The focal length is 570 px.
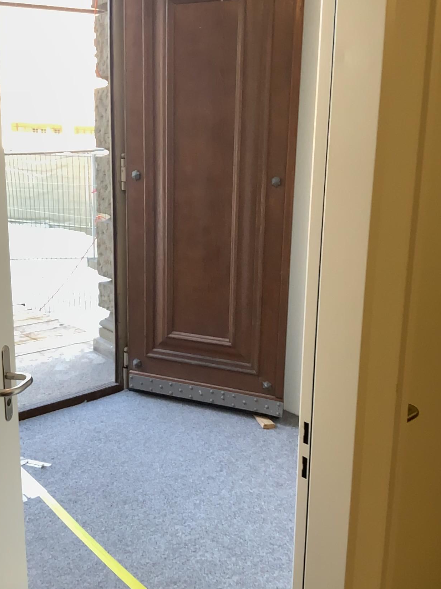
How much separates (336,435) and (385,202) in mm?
476

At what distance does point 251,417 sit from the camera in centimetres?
369

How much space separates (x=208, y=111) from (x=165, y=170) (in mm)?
454

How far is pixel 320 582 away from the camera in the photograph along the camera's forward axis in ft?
4.00

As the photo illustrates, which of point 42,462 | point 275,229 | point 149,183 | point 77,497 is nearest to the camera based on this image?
point 77,497

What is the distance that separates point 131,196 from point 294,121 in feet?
4.00

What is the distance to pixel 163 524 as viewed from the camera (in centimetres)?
258

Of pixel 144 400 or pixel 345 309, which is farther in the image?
pixel 144 400

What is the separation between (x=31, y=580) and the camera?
2.23m

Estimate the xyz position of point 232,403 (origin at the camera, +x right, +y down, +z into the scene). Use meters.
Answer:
(0.08, 0.71, 3.72)

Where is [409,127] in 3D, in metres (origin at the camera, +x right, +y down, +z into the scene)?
(0.36, -0.32, 1.08)

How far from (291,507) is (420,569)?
0.83 m

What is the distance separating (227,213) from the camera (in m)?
3.49

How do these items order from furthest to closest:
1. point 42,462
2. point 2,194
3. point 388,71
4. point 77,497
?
point 42,462
point 77,497
point 2,194
point 388,71

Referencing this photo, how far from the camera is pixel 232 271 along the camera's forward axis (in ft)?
11.6

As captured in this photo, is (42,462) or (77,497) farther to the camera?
(42,462)

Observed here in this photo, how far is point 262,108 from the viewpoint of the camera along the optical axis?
10.7 ft

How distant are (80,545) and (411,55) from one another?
7.42ft

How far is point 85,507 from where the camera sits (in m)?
2.69

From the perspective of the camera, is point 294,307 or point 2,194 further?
point 294,307

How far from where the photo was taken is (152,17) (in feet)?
11.3

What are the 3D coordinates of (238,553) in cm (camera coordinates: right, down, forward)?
(7, 108, 239)

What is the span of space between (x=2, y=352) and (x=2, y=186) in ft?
1.43
